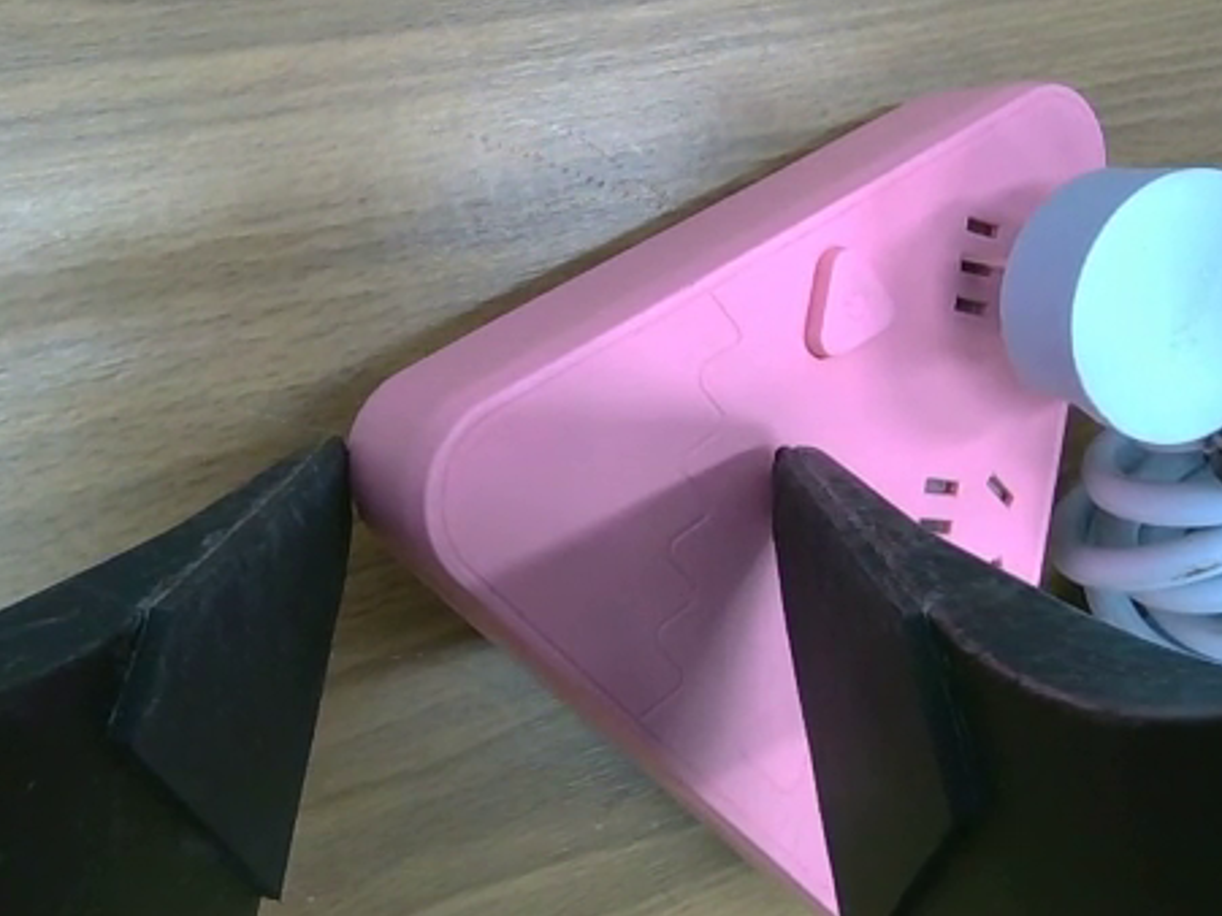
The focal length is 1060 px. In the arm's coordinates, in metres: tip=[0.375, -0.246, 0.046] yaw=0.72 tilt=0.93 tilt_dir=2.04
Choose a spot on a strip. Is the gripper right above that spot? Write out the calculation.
Strip: at (624, 472)
Where the gripper would land: (561, 466)
Gap right in the image ≈ 0.005 m
Gap up in the image ≈ 0.001 m
Image right, in the arm's axes = (cos(yaw), sin(yaw)) = (cos(0.72), sin(0.72)) = (0.752, 0.659)
Image up, in the arm's axes = (-sin(yaw), cos(yaw)) = (-0.659, 0.752)
Move = gap right · image right + gap up · image up = 0.005 · (0.752, 0.659) + 0.001 · (-0.659, 0.752) = (0.003, 0.004) m
Goal = tip + move = (0.375, -0.246) + (0.003, 0.004) = (0.378, -0.242) m
Distance to move = √(0.003² + 0.004²) = 0.005 m
Lined up (within 0.02 m)? 0.005 < 0.02, so yes
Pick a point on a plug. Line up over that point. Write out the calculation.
Plug: at (1152, 296)
Where the gripper would land: (561, 466)
Gap right in the image ≈ 0.067 m
Gap up in the image ≈ 0.024 m
Image right, in the arm's axes = (cos(yaw), sin(yaw)) = (cos(0.72), sin(0.72)) = (0.752, 0.659)
Image up, in the arm's axes = (-sin(yaw), cos(yaw)) = (-0.659, 0.752)
Move = gap right · image right + gap up · image up = 0.067 · (0.752, 0.659) + 0.024 · (-0.659, 0.752) = (0.035, 0.062) m
Goal = tip + move = (0.375, -0.246) + (0.035, 0.062) = (0.410, -0.184) m
Distance to move = √(0.035² + 0.062²) = 0.071 m
Lined up before moving (within 0.02 m)? 0.071 ≥ 0.02, so no
